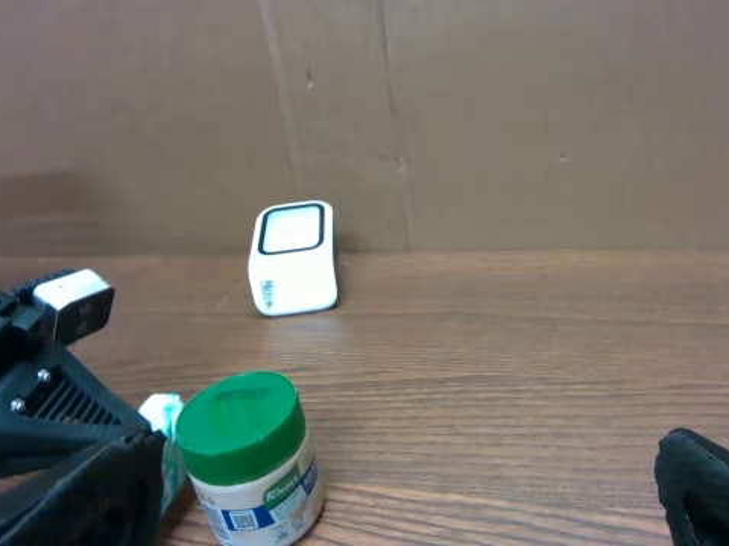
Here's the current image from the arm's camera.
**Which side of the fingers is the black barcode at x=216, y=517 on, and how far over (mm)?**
left by 109

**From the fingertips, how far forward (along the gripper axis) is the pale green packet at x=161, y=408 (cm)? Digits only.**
16.2

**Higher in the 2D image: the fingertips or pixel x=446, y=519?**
the fingertips

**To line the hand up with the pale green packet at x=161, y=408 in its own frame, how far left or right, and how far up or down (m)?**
left by 0.159 / down by 0.128

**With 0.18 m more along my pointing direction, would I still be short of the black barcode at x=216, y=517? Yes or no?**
no

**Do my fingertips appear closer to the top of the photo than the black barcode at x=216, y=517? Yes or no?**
yes

